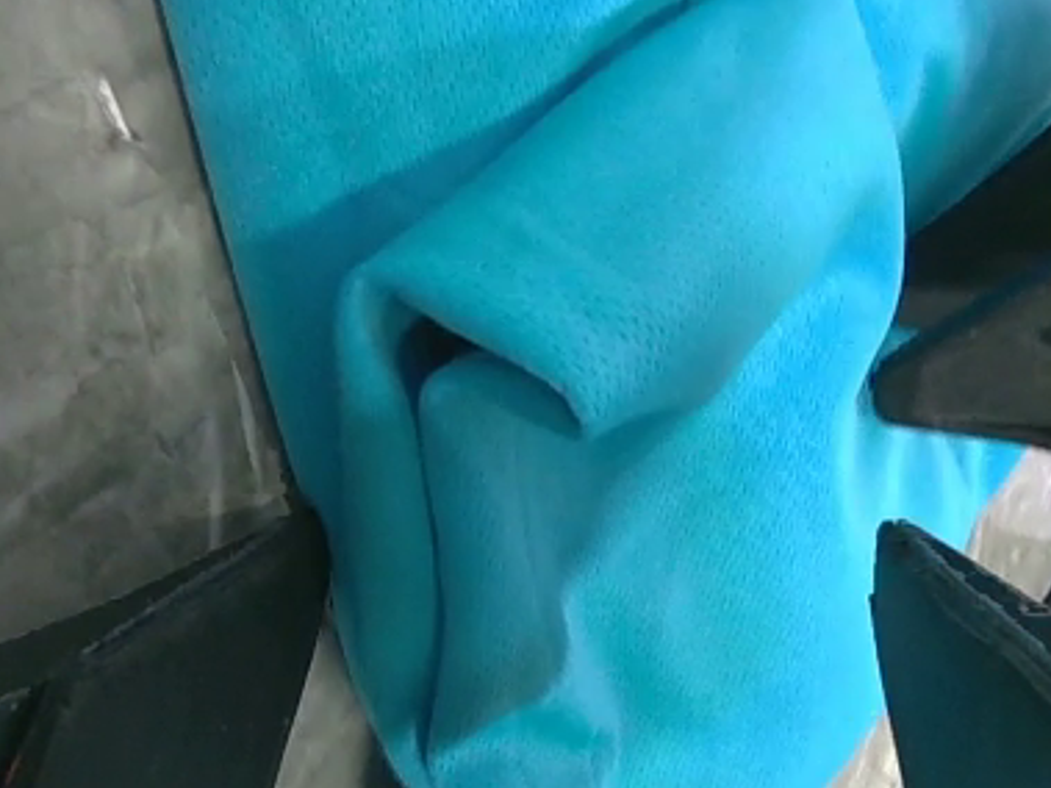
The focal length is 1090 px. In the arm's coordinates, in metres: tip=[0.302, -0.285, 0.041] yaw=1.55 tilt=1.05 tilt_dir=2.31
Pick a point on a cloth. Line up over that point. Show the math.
Cloth: at (592, 65)
Going straight down, the gripper lands at: (561, 533)
Error right in the image: about 0.017 m
Error up in the image: about 0.063 m
Image right, in the arm's axes = (cos(yaw), sin(yaw)) = (cos(1.55), sin(1.55)) = (0.021, 1.000)
Image up, in the arm's axes = (-sin(yaw), cos(yaw)) = (-1.000, 0.021)
Move = error right * image right + error up * image up = 0.017 * (0.021, 1.000) + 0.063 * (-1.000, 0.021) = (-0.063, 0.018) m
Target = tip + move = (0.302, -0.285) + (-0.063, 0.018) = (0.239, -0.267) m
Length of the move = sqrt((-0.063)^2 + 0.018^2) = 0.066 m
Lined up before the move (within 0.02 m)? 0.066 >= 0.02, so no
